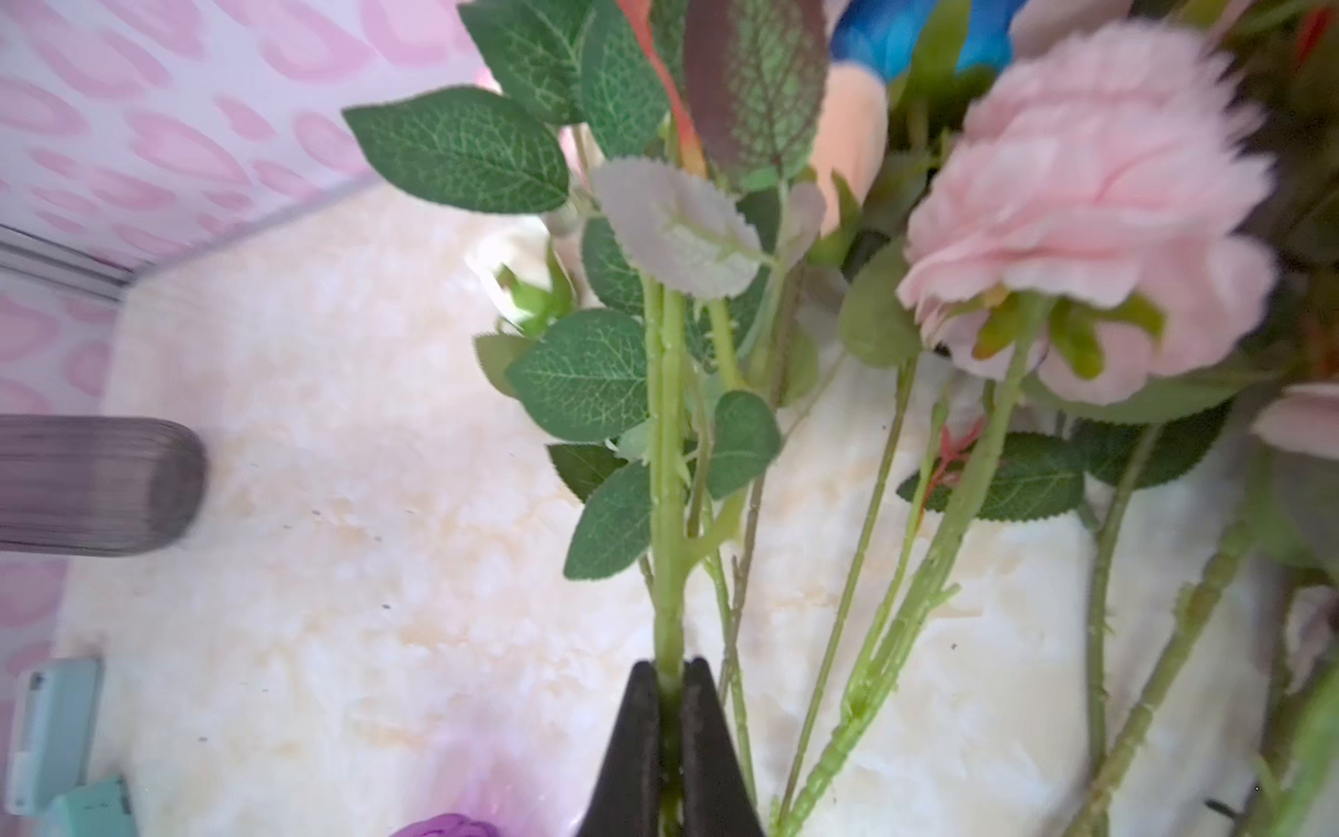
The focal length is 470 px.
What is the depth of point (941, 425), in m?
0.168
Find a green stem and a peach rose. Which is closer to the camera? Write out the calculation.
Green stem: pixel (1151, 431), depth ≈ 14.9 cm
Peach rose: pixel (1095, 190), depth ≈ 9.9 cm
Depths: 9.9 < 14.9
Closer to the camera: peach rose
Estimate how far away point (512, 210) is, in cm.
9.3
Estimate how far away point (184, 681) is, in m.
0.351
